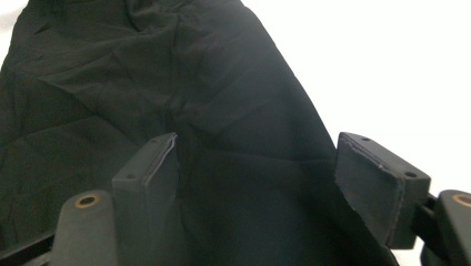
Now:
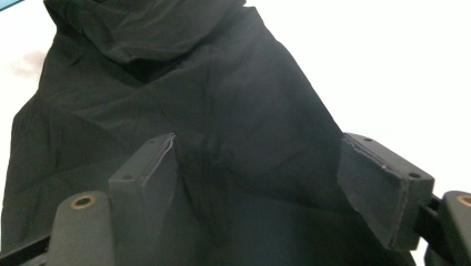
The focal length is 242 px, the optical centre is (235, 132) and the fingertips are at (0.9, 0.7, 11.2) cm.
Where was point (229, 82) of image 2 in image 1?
[196, 47]
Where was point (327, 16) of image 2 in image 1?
out of view
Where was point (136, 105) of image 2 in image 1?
[102, 70]
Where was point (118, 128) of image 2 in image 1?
[84, 91]
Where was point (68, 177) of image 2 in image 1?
[33, 140]
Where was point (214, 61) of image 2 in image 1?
[182, 29]
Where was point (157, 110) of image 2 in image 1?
[123, 74]
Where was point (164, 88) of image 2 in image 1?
[131, 53]
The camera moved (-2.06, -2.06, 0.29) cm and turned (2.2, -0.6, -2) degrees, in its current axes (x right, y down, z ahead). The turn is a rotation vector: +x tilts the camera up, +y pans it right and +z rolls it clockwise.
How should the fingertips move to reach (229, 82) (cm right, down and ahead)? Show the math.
Same point in image 1: (196, 47)
Lens distortion: small
With the camera's turn undone = (196, 47) rotated by (-2.2, 0.6, 2) degrees = (202, 56)
Shift in x = 202 - 229 = -27 px
Pixels from centre = 202 - 235 = -33 px
Depth = (focal length * move right - pixels from centre * move ahead) / shift = (242 * (-2.06) - (-33) * 0.29) / (-27) = (-498.52 - (-9.57)) / (-27) = -488.95 / (-27) = 18.1 cm
Right of the camera = (x - centre x) * depth / focal length = (229 - 235) * 18.1 / 242 = -0.4 cm
Down from the camera = (y - centre y) * depth / focal length = (82 - 132) * 18.1 / 242 = -3.7 cm
Offset = (right, down, depth) - fingertips = (-0.4, -3.7, 18.1) - (0.9, 0.7, 11.2) = (-1.3, -4.4, 6.9) cm
If I closed now, would that point be between the fingertips? no
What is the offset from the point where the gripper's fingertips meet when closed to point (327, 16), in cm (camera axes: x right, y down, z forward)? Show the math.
Same point in image 1: out of view, so can't triangulate
Estimated depth ~ 22.9 cm
Right of the camera ~ 8.8 cm
Down from the camera ~ -11.2 cm
Offset = (right, down, depth) - fingertips = (8.8, -11.2, 22.9) - (0.9, 0.7, 11.2) = (7.9, -11.9, 11.7) cm
If I closed now, would that point be between the fingertips? no
